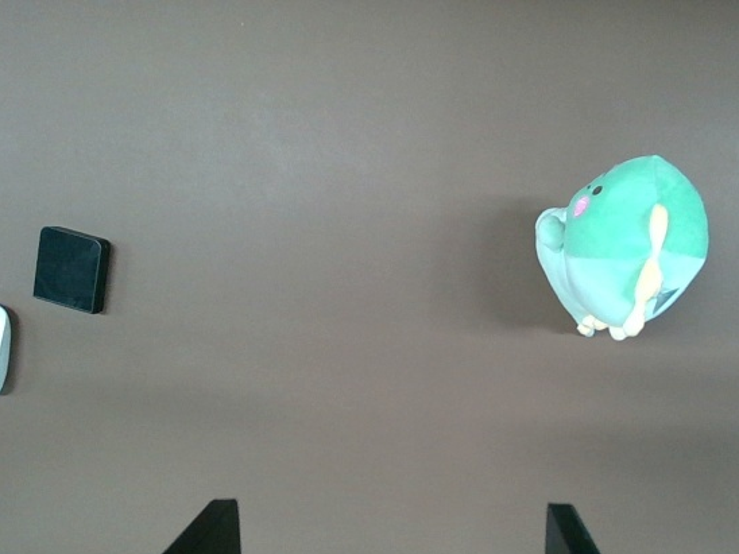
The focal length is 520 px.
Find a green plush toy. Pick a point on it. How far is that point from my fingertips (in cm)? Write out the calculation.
Where the fingertips would meet: at (397, 515), depth ≈ 16.4 cm
Green plush toy: at (622, 252), depth ≈ 36.5 cm
Ahead = object depth − fingertip depth = 36.5 − 16.4 = 20.1 cm
Right of the fingertips ≈ 14.4 cm
Down from the fingertips ≈ -11.1 cm
Total distance = √(ahead² + right² + down²) = √(20.1² + 14.4² + (-11.1)²) = 27.1 cm
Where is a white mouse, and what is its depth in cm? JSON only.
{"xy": [4, 330], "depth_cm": 59.3}
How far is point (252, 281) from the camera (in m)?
0.57
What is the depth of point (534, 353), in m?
0.56
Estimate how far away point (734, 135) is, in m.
0.51
